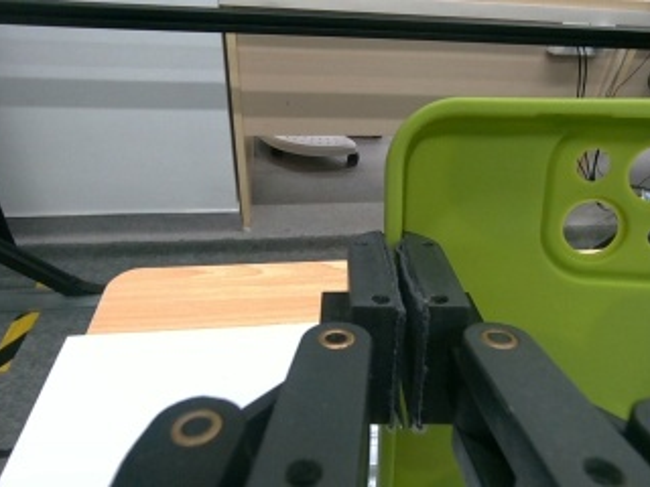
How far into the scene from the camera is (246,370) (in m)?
0.294

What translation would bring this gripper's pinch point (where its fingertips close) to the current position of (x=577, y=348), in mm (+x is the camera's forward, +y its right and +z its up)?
(22, 64, -26)

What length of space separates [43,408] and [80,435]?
3.2cm

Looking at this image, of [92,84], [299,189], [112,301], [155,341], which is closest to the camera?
[155,341]

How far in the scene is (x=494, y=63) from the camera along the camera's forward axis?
1.275 meters

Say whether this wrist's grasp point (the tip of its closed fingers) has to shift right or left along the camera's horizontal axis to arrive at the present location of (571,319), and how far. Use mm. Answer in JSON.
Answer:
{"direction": "right", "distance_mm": 60}

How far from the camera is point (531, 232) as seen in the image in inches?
4.90

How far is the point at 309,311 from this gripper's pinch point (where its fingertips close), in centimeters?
26.2

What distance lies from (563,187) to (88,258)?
1.458m

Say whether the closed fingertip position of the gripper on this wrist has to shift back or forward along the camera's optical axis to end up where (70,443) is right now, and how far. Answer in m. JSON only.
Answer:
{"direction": "forward", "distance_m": 0.139}

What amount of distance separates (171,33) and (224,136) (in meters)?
0.298

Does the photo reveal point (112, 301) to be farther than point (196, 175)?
No

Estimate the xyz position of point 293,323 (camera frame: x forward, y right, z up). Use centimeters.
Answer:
(35.4, -2.5, -6.4)

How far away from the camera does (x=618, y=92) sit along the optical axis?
53.38 inches

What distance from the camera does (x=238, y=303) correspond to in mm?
371

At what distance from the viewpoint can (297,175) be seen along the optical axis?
70.89 inches

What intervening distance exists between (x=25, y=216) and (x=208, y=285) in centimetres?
130.0

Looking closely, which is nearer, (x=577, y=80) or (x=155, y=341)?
(x=155, y=341)

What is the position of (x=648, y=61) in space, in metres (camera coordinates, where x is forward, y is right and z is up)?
(1.307, 1.005, 0.564)

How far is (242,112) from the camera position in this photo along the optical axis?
1.301 metres

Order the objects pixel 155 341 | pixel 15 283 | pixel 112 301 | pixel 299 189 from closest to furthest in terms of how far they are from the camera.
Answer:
pixel 155 341
pixel 112 301
pixel 15 283
pixel 299 189

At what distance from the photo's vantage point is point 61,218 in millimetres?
1395

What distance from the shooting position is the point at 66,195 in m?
1.359

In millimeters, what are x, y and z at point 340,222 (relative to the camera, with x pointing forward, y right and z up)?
(1548, 56, 75)

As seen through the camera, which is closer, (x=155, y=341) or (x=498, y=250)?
(x=498, y=250)

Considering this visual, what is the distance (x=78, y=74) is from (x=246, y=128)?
0.449 metres

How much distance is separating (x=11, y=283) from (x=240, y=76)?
876mm
